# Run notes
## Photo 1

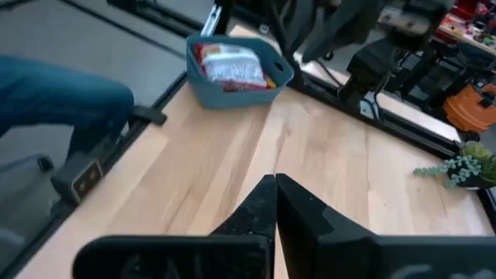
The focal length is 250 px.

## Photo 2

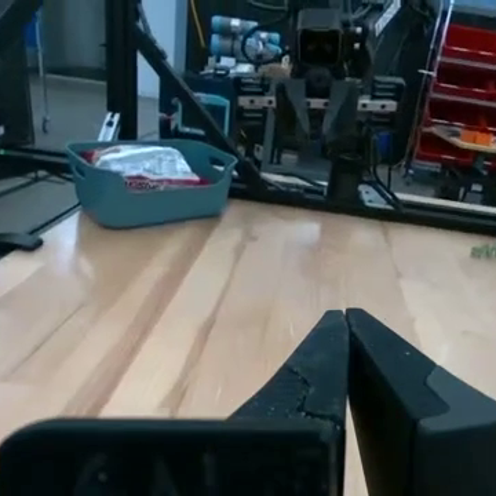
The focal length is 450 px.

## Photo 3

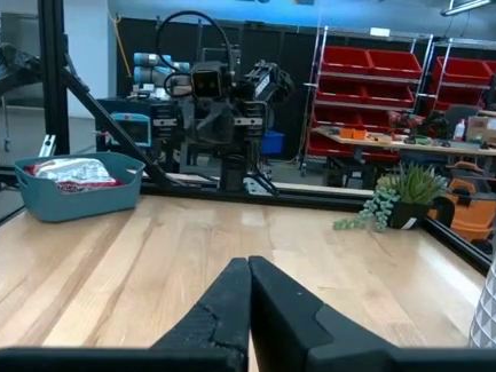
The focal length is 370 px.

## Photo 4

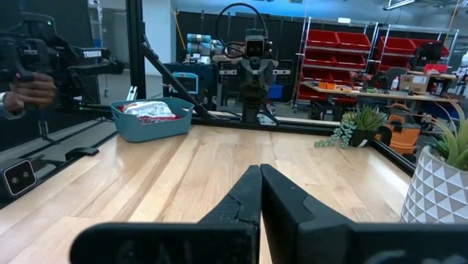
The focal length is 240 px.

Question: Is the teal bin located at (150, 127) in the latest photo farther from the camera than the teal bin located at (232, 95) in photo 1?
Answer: Yes

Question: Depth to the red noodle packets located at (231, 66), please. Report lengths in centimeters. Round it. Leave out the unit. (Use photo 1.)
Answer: 47

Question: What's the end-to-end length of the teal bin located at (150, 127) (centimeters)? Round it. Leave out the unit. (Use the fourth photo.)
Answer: 19

